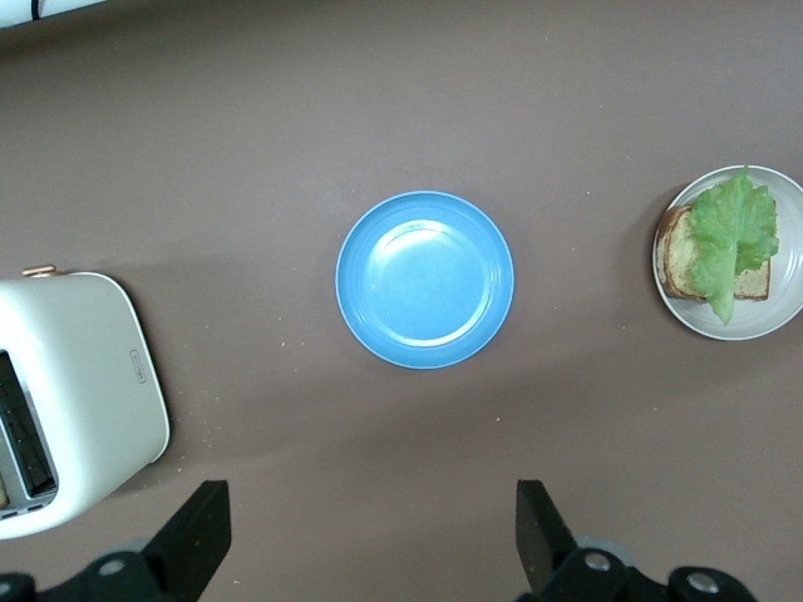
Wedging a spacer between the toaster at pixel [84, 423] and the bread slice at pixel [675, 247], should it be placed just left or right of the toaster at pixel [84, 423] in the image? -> Right
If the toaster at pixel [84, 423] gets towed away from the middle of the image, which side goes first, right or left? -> Left
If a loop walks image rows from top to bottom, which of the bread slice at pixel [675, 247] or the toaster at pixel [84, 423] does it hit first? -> The bread slice
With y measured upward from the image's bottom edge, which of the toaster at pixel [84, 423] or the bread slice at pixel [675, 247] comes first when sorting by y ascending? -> The toaster
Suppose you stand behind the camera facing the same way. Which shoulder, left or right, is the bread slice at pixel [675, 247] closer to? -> Right
